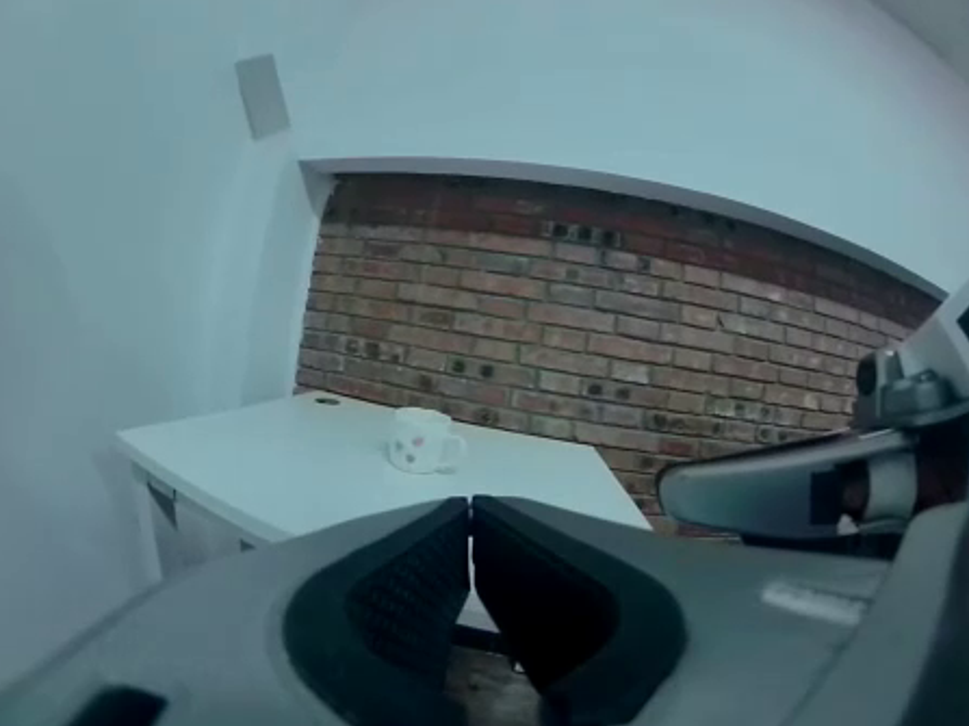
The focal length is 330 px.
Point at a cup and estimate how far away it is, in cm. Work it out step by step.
Location: (423, 441)
Edges: (384, 441), (464, 441)
Span in the image = 464 − 384 = 80 px
Physical span ≈ 12.9 cm
Distance from the camera = focal length × physical span ÷ span in the image = 330 × 12.9 ÷ 80 = 53.2 cm
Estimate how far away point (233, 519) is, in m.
0.306
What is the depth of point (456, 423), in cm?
84.2
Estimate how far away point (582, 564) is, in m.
0.064
